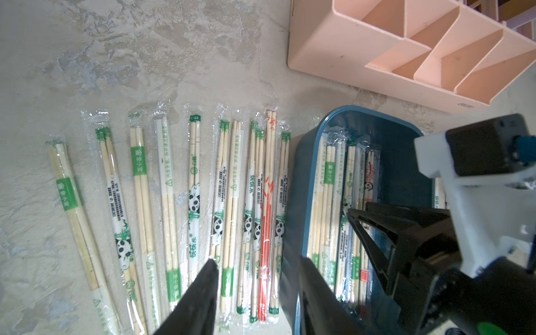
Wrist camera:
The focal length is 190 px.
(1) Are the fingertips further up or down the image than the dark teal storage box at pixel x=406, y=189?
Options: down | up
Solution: down
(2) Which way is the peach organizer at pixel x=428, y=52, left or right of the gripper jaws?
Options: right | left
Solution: right
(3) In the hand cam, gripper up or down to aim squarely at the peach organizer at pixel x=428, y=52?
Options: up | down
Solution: up
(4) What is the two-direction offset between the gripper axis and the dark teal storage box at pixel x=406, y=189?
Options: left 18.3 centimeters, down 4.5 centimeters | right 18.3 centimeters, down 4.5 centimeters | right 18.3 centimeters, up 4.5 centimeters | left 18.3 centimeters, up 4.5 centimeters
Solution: right 18.3 centimeters, down 4.5 centimeters
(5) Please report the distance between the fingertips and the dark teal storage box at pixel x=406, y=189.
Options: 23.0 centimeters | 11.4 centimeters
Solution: 23.0 centimeters
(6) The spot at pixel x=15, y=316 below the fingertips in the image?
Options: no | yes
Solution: yes
